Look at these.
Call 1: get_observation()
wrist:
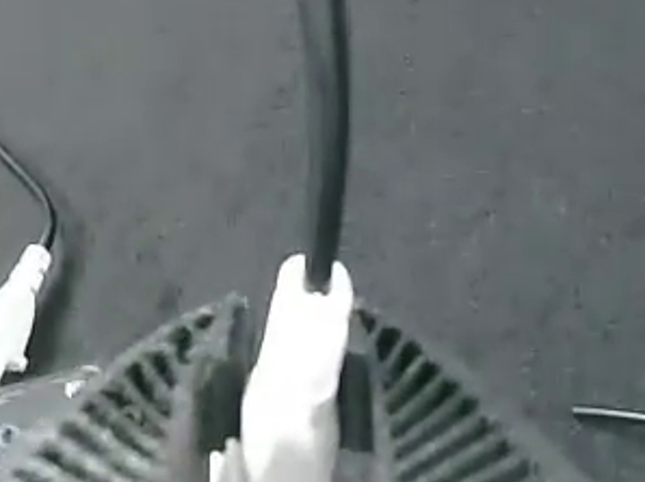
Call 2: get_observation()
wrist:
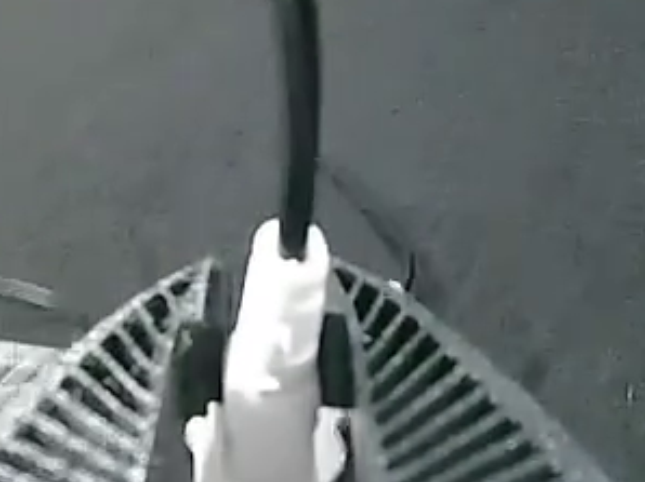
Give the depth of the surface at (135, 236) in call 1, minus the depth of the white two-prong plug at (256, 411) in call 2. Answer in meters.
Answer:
0.205 metres
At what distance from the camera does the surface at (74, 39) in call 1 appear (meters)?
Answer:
0.376 metres
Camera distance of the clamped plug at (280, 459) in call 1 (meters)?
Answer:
0.124 metres
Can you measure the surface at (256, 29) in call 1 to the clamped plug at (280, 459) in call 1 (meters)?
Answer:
0.256 metres
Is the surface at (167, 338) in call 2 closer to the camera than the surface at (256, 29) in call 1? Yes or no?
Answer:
Yes
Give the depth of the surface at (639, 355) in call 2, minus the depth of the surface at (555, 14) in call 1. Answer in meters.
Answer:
-0.053 metres
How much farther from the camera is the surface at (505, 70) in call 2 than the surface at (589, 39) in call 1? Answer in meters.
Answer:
0.073 metres
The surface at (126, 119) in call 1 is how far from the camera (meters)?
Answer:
0.351 metres
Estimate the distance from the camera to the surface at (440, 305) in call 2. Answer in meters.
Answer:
0.311 metres
